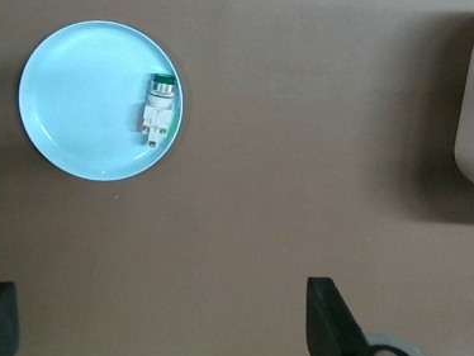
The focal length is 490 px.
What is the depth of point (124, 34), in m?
0.55
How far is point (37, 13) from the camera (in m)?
0.55
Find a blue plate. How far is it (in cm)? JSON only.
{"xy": [85, 77], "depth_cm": 56.3}
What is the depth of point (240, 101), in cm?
57.3
